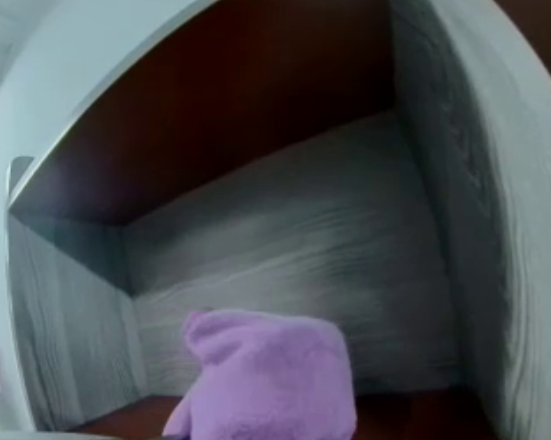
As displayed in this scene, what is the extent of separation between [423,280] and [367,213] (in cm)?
6.1

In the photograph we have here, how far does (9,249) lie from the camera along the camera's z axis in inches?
6.38

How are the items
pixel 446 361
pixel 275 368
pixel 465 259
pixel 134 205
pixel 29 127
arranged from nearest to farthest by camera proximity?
pixel 275 368, pixel 465 259, pixel 446 361, pixel 134 205, pixel 29 127

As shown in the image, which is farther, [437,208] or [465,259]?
[437,208]

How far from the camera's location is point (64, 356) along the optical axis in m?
0.166

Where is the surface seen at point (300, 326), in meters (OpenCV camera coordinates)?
(0.010, 0.038, 0.092)

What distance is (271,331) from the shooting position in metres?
0.088

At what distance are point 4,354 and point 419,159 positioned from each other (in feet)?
3.231

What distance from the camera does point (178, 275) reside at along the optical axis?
0.808ft

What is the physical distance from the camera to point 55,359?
6.19 inches

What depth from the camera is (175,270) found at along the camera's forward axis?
25.0 cm

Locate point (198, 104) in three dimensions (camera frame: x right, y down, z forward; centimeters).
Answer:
(-4.4, -7.1, 15.9)

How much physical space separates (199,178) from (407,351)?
22.1 cm

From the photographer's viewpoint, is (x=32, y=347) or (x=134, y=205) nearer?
(x=32, y=347)

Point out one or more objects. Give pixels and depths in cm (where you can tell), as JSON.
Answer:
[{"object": "shelf", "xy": [423, 430]}, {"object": "purple cloth", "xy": [263, 388], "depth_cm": 7.3}]

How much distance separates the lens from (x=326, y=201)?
210mm

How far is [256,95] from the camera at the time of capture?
167 millimetres

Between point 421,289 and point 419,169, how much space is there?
8.3cm
